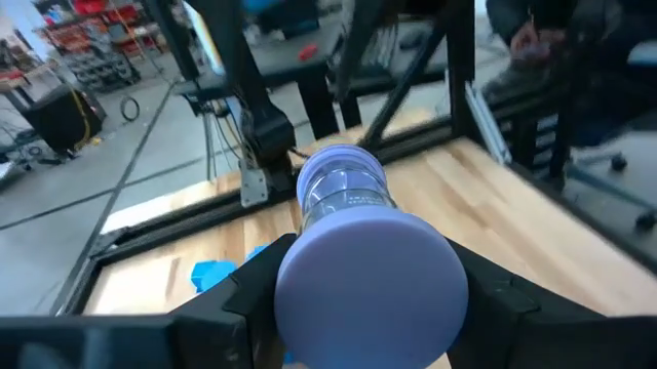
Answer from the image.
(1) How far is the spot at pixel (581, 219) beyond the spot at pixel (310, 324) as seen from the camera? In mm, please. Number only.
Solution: 354
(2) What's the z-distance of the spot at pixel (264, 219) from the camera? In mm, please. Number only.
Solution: 592
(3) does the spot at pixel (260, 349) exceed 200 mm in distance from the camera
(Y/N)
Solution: N
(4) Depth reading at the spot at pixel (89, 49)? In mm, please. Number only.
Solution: 4630
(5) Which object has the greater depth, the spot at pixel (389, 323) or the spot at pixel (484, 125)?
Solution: spot at pixel (484, 125)
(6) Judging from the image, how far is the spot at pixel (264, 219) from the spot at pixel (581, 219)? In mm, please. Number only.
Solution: 474
